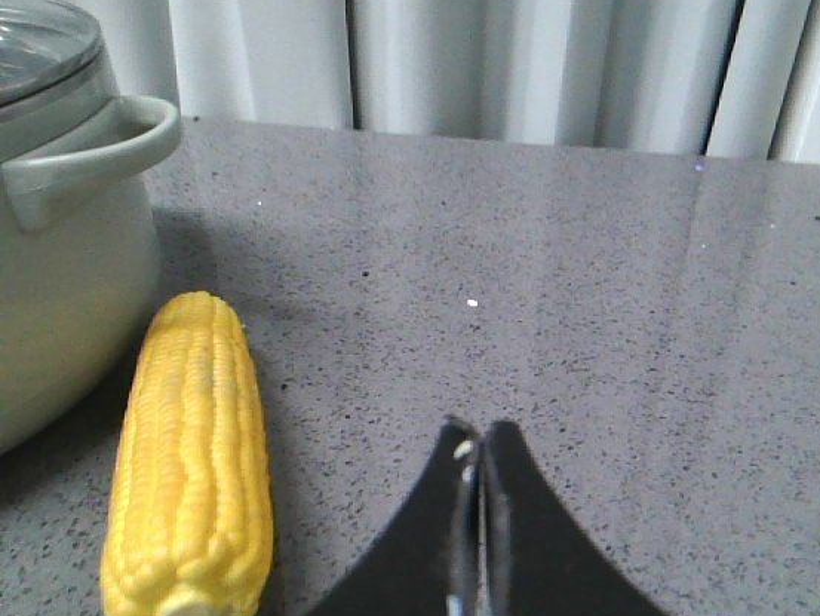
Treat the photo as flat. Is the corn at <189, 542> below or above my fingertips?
Below
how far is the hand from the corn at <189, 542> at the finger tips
127 mm
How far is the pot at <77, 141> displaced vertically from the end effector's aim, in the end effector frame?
Up 24 mm
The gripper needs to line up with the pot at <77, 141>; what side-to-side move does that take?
Left 141 mm
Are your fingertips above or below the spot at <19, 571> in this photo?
Above
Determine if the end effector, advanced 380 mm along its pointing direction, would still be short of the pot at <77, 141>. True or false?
False
